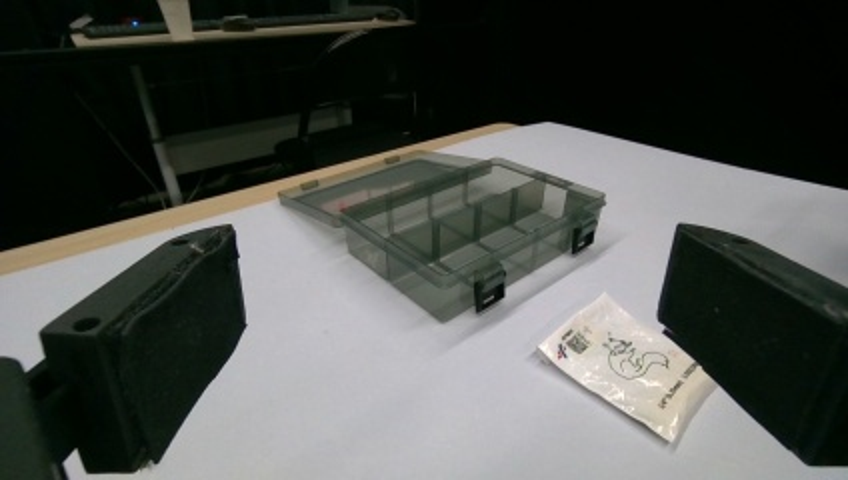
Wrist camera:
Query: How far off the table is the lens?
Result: roughly 19.8 centimeters
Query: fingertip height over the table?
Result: roughly 14.1 centimeters
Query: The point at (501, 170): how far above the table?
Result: roughly 3.0 centimeters
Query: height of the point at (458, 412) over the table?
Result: roughly 0.0 centimeters
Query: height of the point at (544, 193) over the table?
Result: roughly 2.2 centimeters
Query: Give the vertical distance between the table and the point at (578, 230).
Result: roughly 2.5 centimeters
